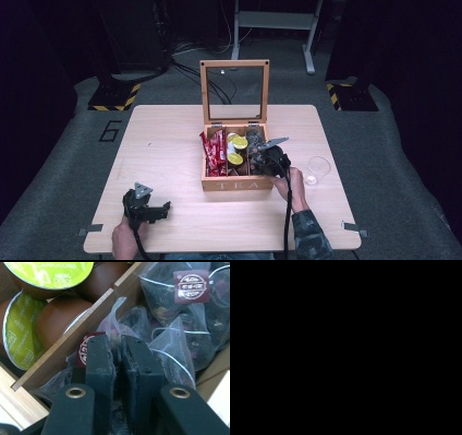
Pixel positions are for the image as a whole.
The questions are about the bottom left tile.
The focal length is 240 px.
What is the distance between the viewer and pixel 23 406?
100 mm

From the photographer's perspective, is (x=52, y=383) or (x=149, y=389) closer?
(x=149, y=389)

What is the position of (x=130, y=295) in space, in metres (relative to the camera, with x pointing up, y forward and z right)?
(0.034, 0.152, 0.009)

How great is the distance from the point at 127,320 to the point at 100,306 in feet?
0.147

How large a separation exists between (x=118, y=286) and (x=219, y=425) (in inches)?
3.42

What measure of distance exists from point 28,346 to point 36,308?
2.7 cm

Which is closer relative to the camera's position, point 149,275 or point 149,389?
point 149,389

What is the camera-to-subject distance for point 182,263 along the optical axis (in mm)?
148

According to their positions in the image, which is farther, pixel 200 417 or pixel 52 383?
pixel 52 383

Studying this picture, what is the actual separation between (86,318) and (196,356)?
0.076 m

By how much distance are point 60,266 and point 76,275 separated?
0.034 feet

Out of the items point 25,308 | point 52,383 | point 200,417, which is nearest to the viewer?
point 200,417

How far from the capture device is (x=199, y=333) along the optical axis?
0.475 ft

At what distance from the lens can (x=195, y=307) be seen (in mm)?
149

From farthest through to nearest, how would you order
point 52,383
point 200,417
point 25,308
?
point 25,308 → point 52,383 → point 200,417

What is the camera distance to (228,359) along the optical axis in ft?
0.415

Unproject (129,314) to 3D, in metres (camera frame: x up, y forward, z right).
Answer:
(0.024, 0.168, 0.010)

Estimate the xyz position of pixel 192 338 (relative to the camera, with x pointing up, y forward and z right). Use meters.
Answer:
(0.006, 0.149, 0.046)

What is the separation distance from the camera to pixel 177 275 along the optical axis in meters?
0.146

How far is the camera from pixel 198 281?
146mm

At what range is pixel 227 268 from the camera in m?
0.151

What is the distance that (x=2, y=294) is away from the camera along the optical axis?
15.4cm
